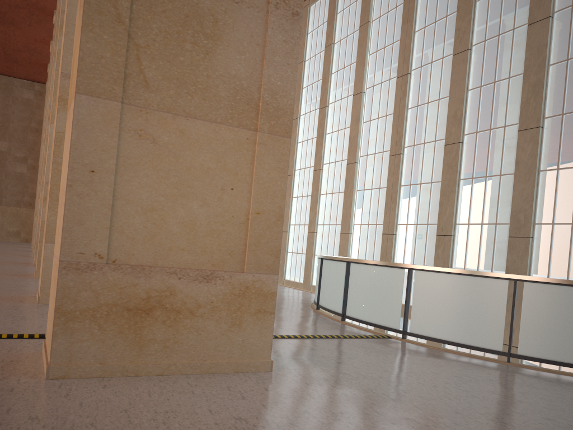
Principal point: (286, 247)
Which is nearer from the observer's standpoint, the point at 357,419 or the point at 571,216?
the point at 357,419

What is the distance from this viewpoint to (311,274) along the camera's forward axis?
89.7ft

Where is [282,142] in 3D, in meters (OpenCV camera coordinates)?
(-0.06, -1.57, 7.40)

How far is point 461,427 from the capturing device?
5.68 m

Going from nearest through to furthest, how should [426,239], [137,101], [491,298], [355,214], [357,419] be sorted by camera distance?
[357,419] < [137,101] < [491,298] < [426,239] < [355,214]

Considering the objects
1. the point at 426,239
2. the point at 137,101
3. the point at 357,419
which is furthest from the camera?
the point at 426,239

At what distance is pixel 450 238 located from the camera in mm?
18557

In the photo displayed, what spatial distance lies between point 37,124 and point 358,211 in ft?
145

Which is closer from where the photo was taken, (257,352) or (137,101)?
(137,101)

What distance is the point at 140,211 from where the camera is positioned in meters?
6.52

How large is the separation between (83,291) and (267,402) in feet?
8.76

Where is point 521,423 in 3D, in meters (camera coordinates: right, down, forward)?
(2.88, 2.15, 6.06)

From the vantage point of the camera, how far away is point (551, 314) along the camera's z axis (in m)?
9.50

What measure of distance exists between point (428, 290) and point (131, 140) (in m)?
7.38

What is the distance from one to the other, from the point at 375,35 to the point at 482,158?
9.93m

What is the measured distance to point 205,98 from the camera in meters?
6.86

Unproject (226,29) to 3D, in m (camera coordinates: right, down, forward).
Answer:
(-0.84, -3.06, 6.97)

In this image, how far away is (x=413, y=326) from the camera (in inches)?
447

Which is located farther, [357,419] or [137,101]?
[137,101]

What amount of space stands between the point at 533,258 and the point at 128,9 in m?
13.9

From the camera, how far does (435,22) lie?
2040 centimetres

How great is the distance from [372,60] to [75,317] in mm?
21657

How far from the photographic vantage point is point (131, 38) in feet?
20.9
